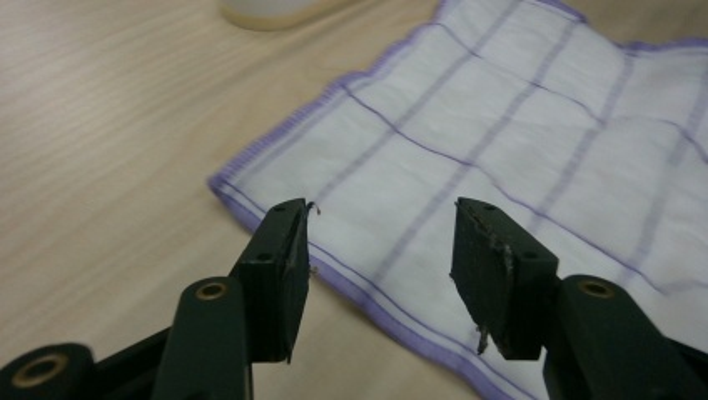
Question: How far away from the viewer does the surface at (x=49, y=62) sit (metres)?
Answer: 0.210 metres

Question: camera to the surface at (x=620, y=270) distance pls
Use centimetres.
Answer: 16.2 centimetres

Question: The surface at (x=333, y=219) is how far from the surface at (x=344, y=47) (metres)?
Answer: 0.125 metres

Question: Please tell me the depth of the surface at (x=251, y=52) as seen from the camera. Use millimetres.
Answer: 226 millimetres

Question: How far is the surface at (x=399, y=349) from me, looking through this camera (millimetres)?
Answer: 141 millimetres

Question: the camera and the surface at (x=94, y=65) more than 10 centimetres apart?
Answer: yep

